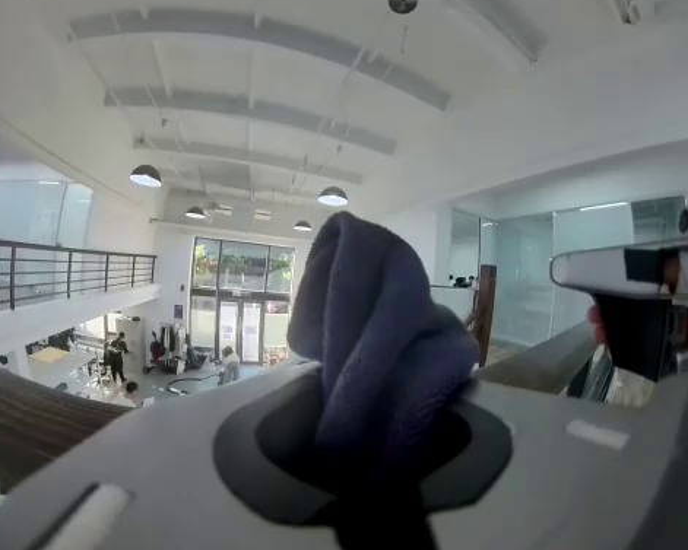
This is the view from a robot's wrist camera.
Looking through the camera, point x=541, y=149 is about 1302 millimetres away.
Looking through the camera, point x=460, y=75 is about 1666 millimetres away.
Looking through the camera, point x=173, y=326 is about 5198 millimetres away.
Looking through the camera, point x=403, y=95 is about 2162 millimetres away.
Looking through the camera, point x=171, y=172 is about 4069 millimetres away.
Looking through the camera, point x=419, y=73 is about 1796 millimetres away.
